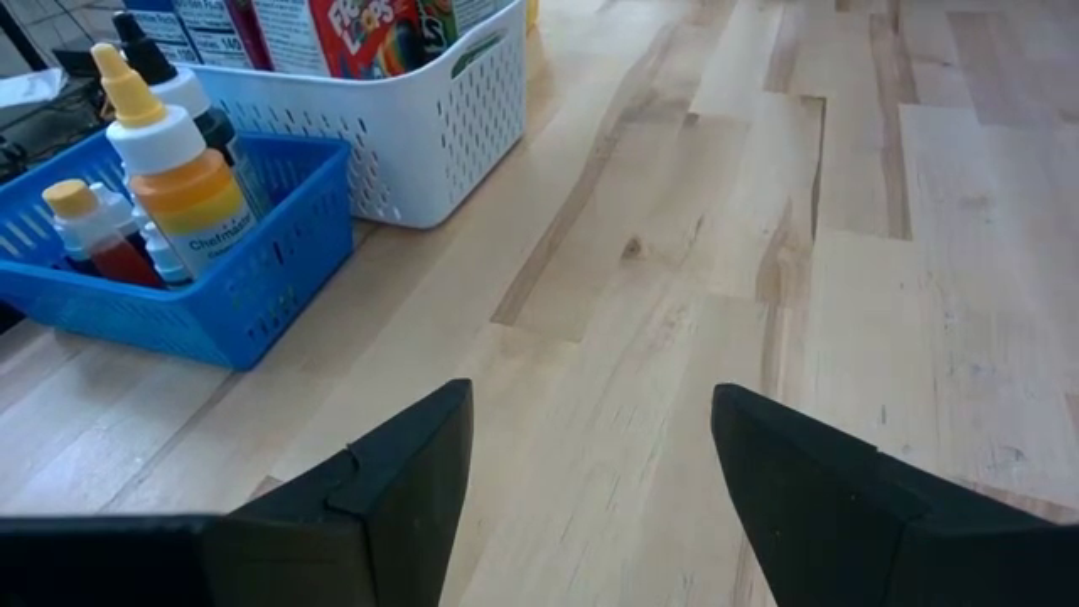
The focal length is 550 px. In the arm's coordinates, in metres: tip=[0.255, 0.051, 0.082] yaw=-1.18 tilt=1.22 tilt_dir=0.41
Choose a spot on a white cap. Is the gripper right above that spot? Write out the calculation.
White cap: at (159, 145)
Where the gripper would land: (590, 583)
Gap right in the picture ≈ -0.148 m
Gap up in the picture ≈ 0.113 m
Picture right, in the arm's axes = (cos(yaw), sin(yaw)) = (cos(-1.18), sin(-1.18)) = (0.381, -0.925)
Picture up, in the arm's axes = (-sin(yaw), cos(yaw)) = (0.925, 0.381)
Move = gap right × picture right + gap up × picture up = -0.148 × (0.381, -0.925) + 0.113 × (0.925, 0.381) = (0.048, 0.180) m
New position = tip + move = (0.255, 0.051) + (0.048, 0.180) = (0.303, 0.231) m
Distance to move = √(0.048² + 0.180²) = 0.186 m
Lined up (within 0.02 m)? 0.186 ≥ 0.02, so no
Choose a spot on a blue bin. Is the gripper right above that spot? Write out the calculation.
Blue bin: at (214, 322)
Where the gripper would land: (590, 583)
Gap right in the picture ≈ -0.138 m
Gap up in the picture ≈ 0.082 m
Picture right, in the arm's axes = (cos(yaw), sin(yaw)) = (cos(-1.18), sin(-1.18)) = (0.381, -0.925)
Picture up, in the arm's axes = (-sin(yaw), cos(yaw)) = (0.925, 0.381)
Move = gap right × picture right + gap up × picture up = -0.138 × (0.381, -0.925) + 0.082 × (0.925, 0.381) = (0.023, 0.159) m
New position = tip + move = (0.255, 0.051) + (0.023, 0.159) = (0.278, 0.210) m
Distance to move = √(0.023² + 0.159²) = 0.161 m
Lined up (within 0.02 m)? 0.161 ≥ 0.02, so no
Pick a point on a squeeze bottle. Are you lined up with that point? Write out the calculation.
Squeeze bottle: at (181, 184)
Where the gripper would land: (590, 583)
Gap right in the picture ≈ -0.147 m
Gap up in the picture ≈ 0.111 m
Picture right, in the arm's axes = (cos(yaw), sin(yaw)) = (cos(-1.18), sin(-1.18)) = (0.381, -0.925)
Picture up, in the arm's axes = (-sin(yaw), cos(yaw)) = (0.925, 0.381)
Move = gap right × picture right + gap up × picture up = -0.147 × (0.381, -0.925) + 0.111 × (0.925, 0.381) = (0.047, 0.178) m
New position = tip + move = (0.255, 0.051) + (0.047, 0.178) = (0.302, 0.229) m
Distance to move = √(0.047² + 0.178²) = 0.184 m
Lined up (within 0.02 m)? 0.184 ≥ 0.02, so no
